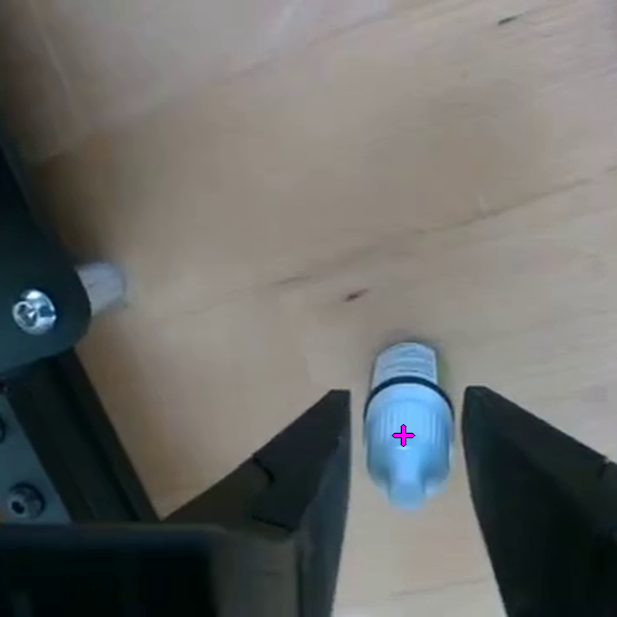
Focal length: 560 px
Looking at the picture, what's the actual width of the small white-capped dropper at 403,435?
17 millimetres
